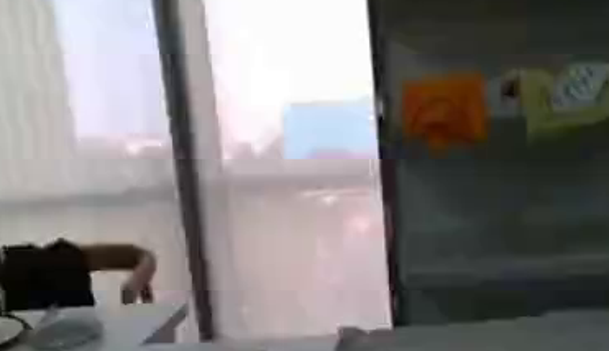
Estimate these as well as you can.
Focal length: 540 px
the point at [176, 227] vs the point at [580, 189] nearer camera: The point at [580, 189]
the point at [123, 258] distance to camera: 183 cm
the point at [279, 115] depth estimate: 187 cm
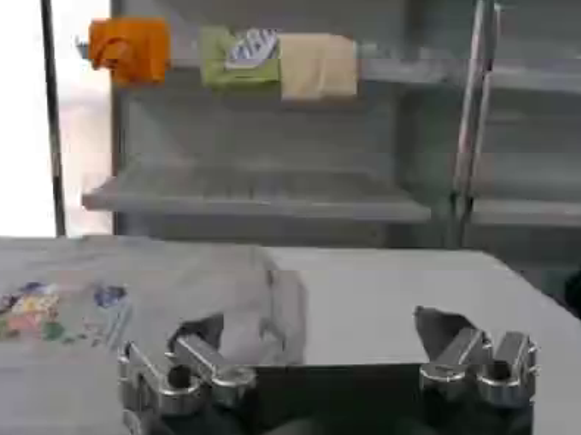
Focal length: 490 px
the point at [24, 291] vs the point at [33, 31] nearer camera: The point at [24, 291]
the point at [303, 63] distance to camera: 119 cm
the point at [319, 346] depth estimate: 47 cm
